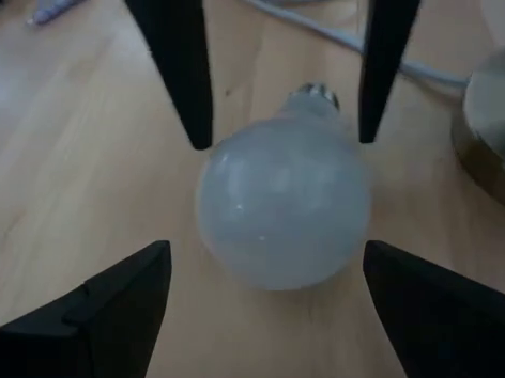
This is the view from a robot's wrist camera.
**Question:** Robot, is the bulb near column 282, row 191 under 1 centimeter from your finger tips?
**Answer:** no

